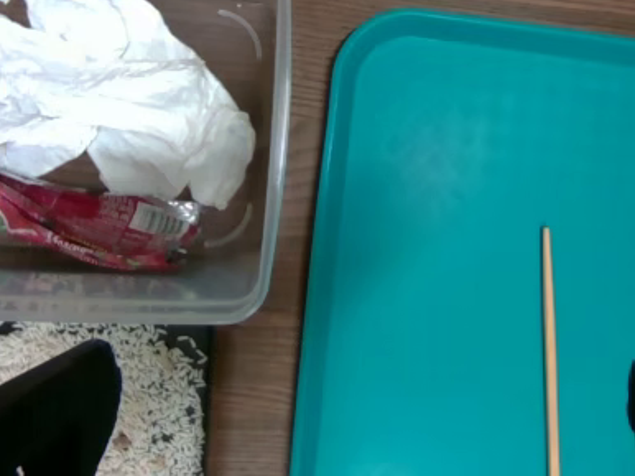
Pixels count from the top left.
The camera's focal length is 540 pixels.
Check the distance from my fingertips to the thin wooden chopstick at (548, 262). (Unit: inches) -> 11.1 inches.
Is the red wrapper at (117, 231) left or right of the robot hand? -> Left.
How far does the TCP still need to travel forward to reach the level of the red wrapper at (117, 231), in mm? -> 192 millimeters.
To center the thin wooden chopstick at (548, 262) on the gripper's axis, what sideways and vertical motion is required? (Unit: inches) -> 4.5 inches right; 5.2 inches down.
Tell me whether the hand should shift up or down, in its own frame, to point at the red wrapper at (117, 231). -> Down.
